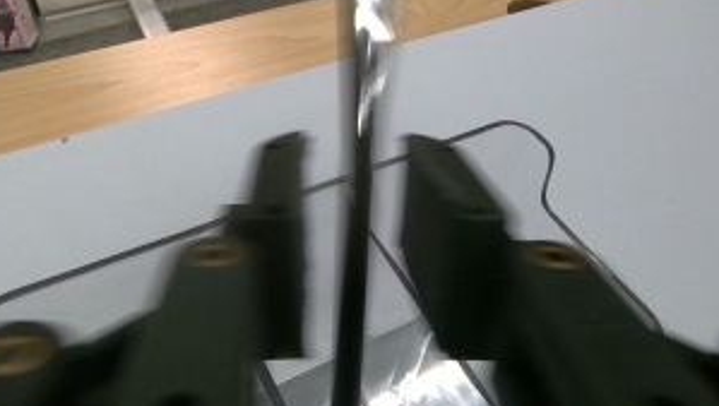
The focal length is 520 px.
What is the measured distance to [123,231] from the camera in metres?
0.22

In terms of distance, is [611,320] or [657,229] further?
[657,229]

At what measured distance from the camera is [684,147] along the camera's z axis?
0.997ft

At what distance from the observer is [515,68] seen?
33.7cm

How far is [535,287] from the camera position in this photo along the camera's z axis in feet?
0.25

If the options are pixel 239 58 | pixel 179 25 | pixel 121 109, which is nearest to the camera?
pixel 121 109

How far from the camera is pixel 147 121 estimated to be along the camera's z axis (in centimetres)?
26.7

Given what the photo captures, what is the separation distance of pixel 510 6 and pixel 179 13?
1.36 meters

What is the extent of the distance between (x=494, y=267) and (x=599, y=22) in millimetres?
359

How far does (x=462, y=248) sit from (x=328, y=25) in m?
0.33

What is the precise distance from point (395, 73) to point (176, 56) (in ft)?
0.47

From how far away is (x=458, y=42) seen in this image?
13.85 inches

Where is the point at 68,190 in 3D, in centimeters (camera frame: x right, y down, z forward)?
(-13.4, -0.6, 23.1)

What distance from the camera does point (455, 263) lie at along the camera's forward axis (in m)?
0.09

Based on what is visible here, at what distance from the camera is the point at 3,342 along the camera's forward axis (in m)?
0.06

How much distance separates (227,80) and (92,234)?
0.487 feet

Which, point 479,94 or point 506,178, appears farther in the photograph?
point 479,94

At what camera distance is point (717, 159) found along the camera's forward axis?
11.85 inches

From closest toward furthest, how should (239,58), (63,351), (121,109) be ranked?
(63,351) < (121,109) < (239,58)

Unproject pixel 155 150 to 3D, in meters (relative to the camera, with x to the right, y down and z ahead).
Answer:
(-0.102, -0.026, 0.255)

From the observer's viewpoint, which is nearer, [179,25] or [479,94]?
[479,94]

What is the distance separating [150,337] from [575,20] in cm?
39.6

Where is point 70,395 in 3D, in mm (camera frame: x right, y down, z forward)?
(-36, 24, 62)
